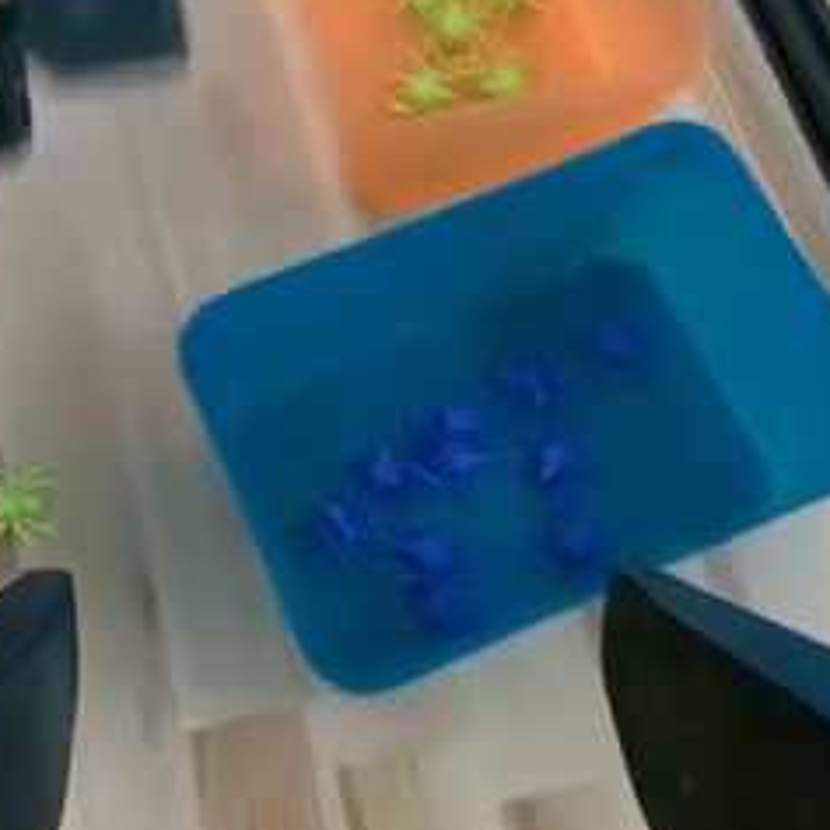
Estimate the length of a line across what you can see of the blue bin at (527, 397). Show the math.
Physical size ~ 19.1 cm
Edge pixels: (246, 518), (810, 270)
Size in pixels = sqrt((810 - 246)**2 + (518 - 270)**2) = 616 px
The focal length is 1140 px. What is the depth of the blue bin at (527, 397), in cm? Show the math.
Depth = focal length * physical size / size in pixels = 1140 * 19.1 / 616 = 35.3 cm
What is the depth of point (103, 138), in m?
0.44
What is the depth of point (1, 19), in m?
0.23
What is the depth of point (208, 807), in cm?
35.6
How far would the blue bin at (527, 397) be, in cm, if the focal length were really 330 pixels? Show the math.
Depth = focal length * physical size / size in pixels = 330 * 19.1 / 616 = 10.2 cm
